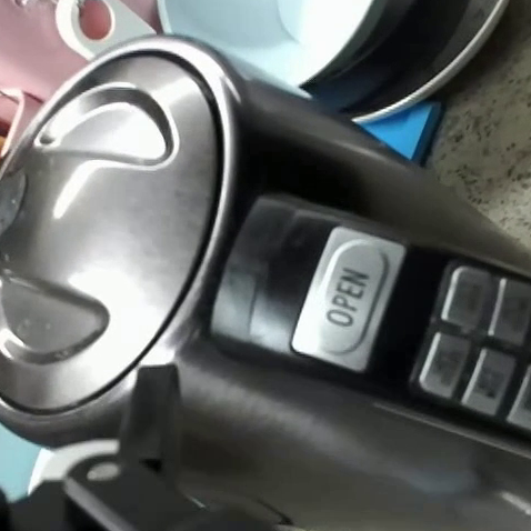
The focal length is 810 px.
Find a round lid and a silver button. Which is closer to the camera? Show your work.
Round lid: pixel (94, 220), depth ~ 21.3 cm
Silver button: pixel (357, 270), depth ~ 17.6 cm
Compare the depths: 17.6 < 21.3
Answer: silver button
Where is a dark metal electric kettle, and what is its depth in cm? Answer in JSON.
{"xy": [208, 237], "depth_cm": 18.6}
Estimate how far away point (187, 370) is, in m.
0.19
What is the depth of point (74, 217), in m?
0.22
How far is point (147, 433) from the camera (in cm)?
12.9
